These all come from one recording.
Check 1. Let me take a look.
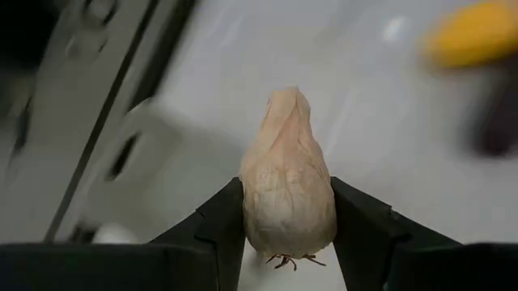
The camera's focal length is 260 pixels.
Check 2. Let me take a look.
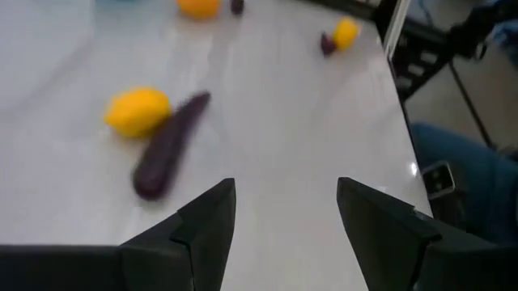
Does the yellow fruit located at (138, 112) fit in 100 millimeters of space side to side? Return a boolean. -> True
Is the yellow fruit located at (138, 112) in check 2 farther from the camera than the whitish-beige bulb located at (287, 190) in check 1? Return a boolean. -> True
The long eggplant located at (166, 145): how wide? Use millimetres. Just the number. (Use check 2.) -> 35
